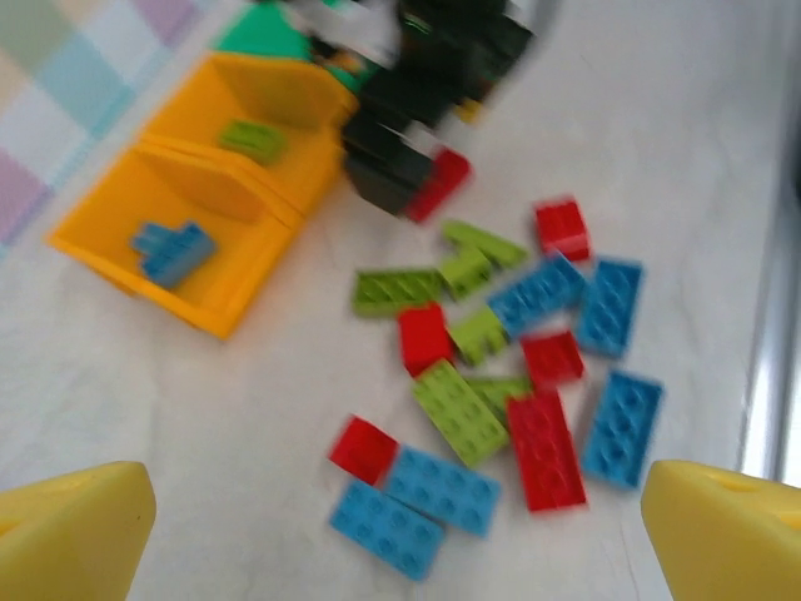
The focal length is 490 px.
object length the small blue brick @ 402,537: 6.3 centimetres
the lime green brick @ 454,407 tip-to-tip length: 6.6 centimetres
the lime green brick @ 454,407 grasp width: 3.1 centimetres
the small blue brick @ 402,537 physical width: 3.1 centimetres
